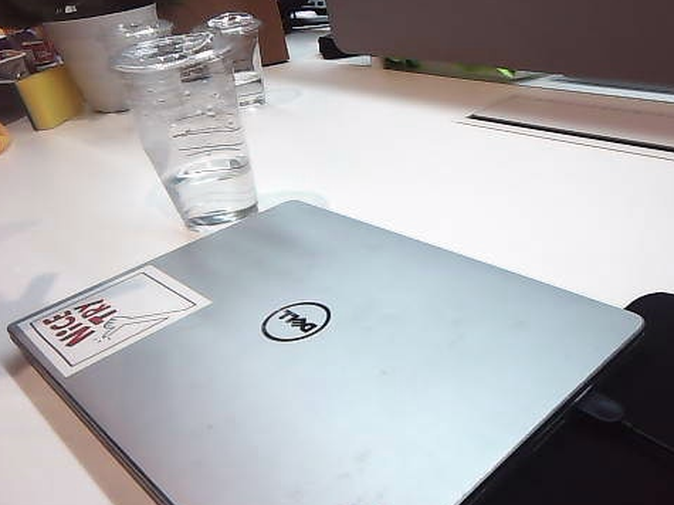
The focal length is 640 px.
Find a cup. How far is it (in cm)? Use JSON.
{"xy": [182, 98], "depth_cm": 49.2}
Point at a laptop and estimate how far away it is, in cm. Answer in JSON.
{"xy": [308, 363], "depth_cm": 33.8}
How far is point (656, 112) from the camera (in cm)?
68.5
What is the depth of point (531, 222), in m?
0.50
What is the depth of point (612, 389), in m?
0.31
